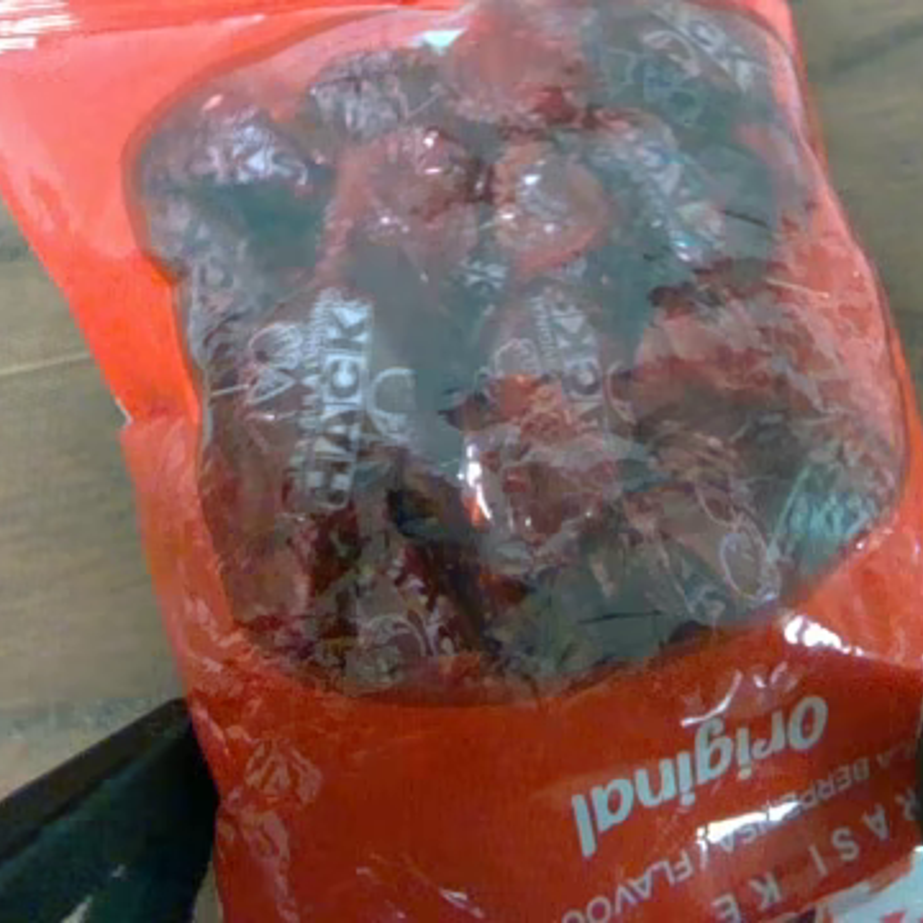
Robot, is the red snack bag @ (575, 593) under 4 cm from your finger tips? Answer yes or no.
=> yes
